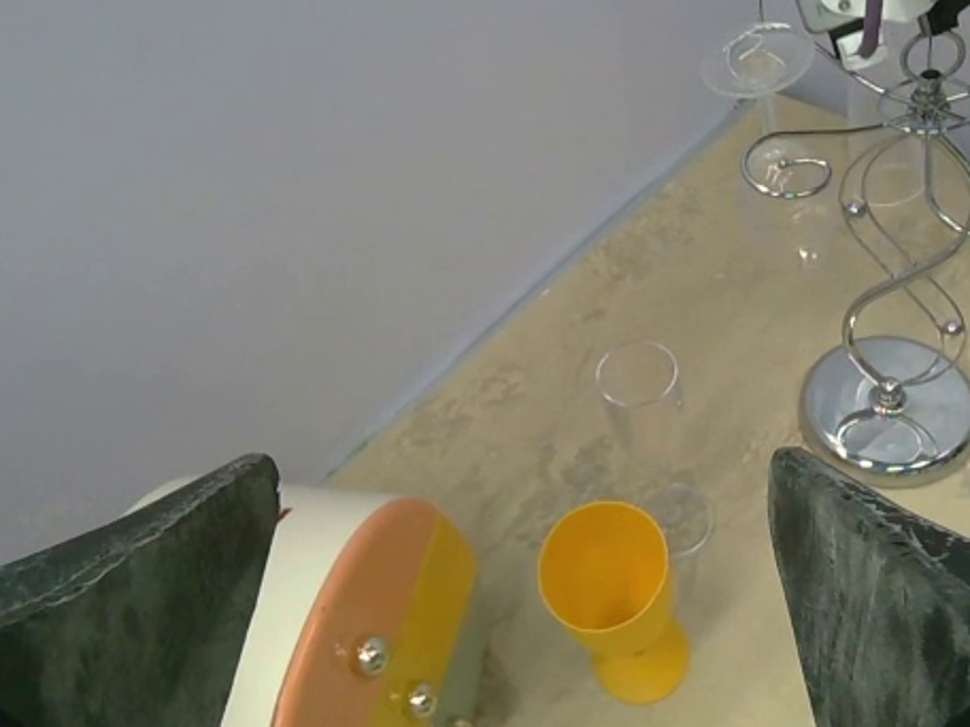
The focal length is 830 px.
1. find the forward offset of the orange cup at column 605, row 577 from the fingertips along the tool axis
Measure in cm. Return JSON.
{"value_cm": 17.6}
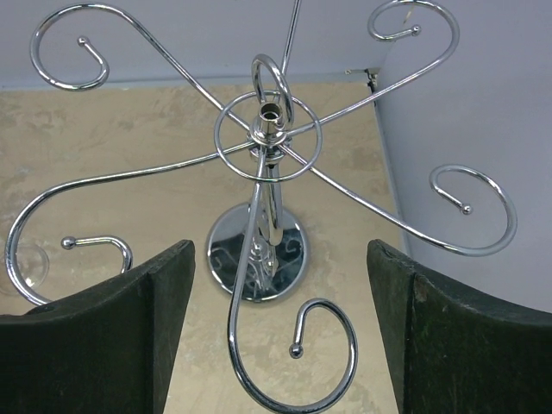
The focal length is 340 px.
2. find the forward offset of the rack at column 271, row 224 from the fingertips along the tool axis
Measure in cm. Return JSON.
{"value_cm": 5.8}
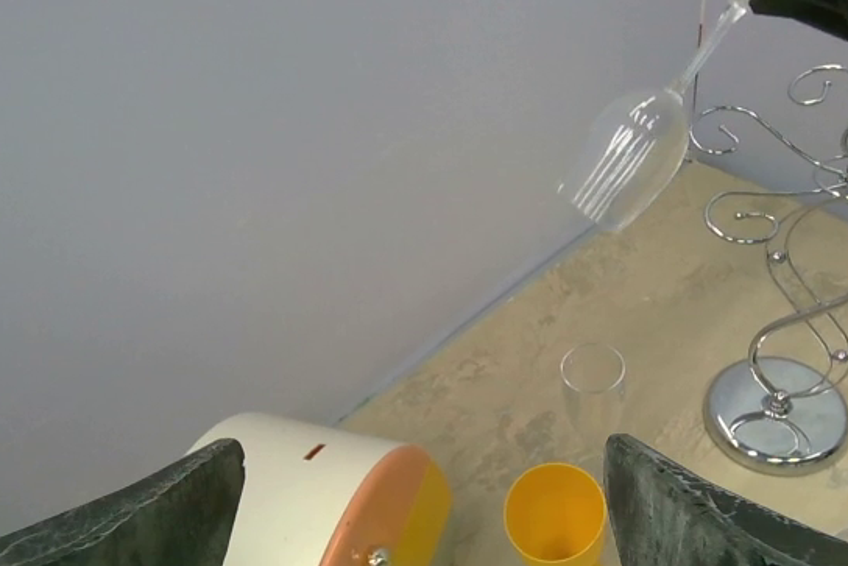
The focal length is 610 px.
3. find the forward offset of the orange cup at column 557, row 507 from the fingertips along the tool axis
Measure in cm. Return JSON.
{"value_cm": 17.7}
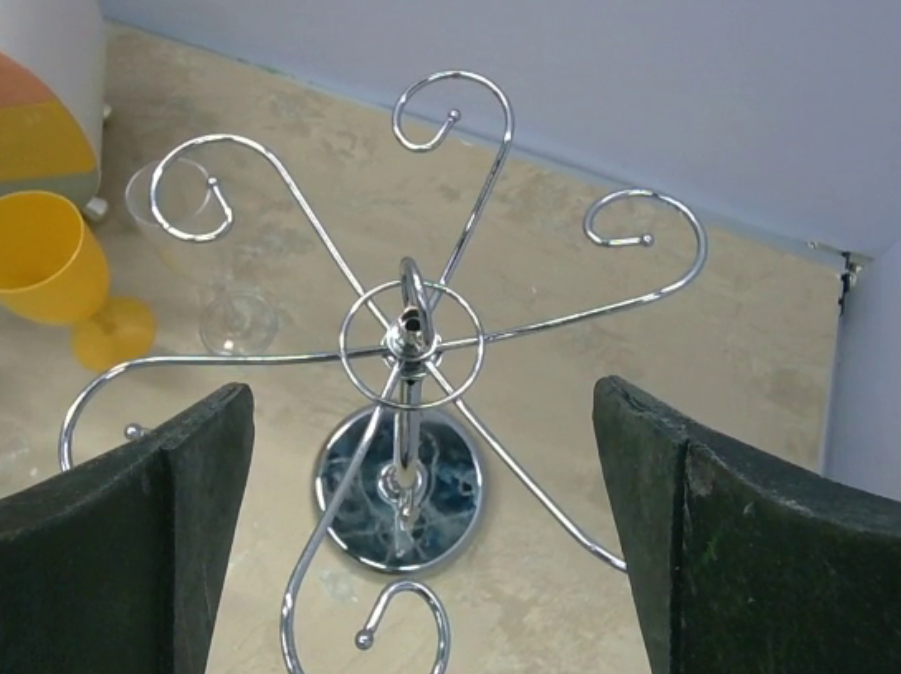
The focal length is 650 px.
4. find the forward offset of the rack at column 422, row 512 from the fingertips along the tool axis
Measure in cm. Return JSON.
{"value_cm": 12.0}
